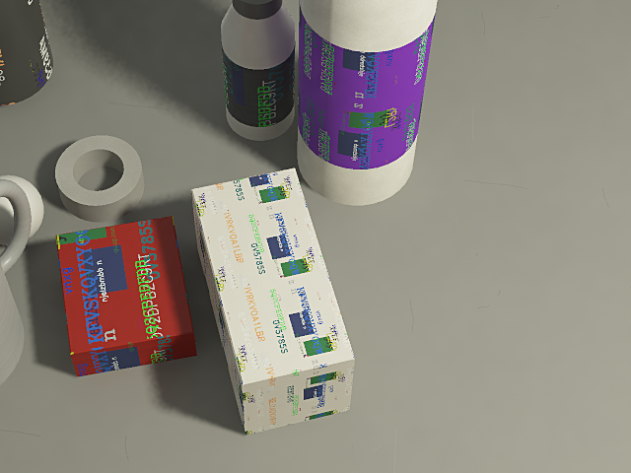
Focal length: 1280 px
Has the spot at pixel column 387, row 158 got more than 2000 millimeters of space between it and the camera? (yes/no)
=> no
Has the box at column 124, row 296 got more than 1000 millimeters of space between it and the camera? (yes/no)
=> no
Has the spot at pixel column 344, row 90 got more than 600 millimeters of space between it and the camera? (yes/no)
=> yes
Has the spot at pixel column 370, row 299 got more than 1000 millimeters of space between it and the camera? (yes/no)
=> no
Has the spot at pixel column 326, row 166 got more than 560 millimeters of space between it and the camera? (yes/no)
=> yes
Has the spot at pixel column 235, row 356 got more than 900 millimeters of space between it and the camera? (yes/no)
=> no
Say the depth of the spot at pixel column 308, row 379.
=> around 690 millimeters
